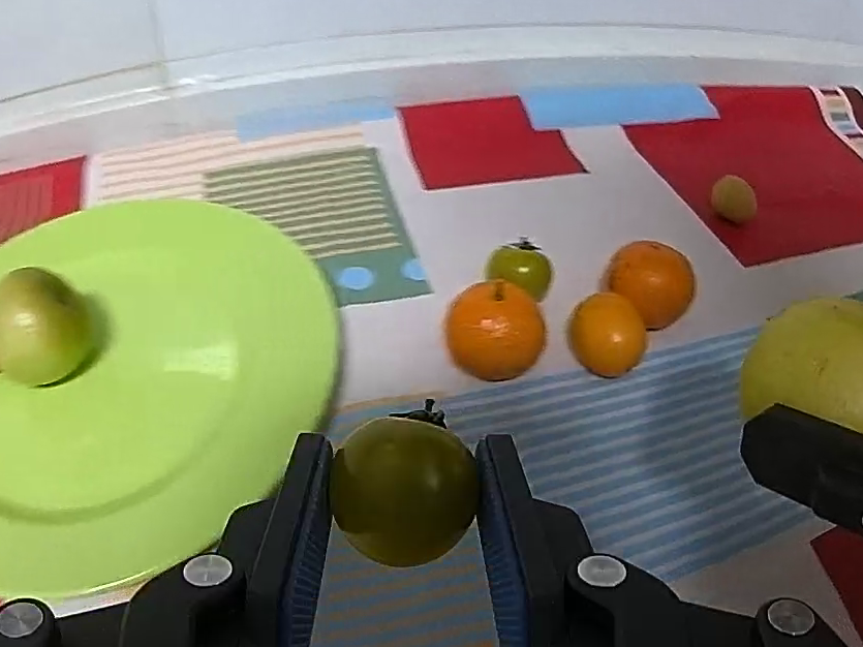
1. Suppose a toss meant for the green apple hit the small dark-green tomato at (405, 490) instead. Did it go wide to the right or left of the target, as seen by the camera?
right
2. Which horizontal direction in the image must a gripper holding the small dark-green tomato at (405, 490) go to deliver it to the green apple, left or right?
left
3. Suppose scene points in front of the lens get negative z values. Which object's z is the maximum of the two, the green apple or the small dark-green tomato at (405, 490)?
the small dark-green tomato
4. If a fog effect that thickens with distance were added to this image, which of the small dark-green tomato at (405, 490) or the green apple would stay more clearly visible?
the small dark-green tomato
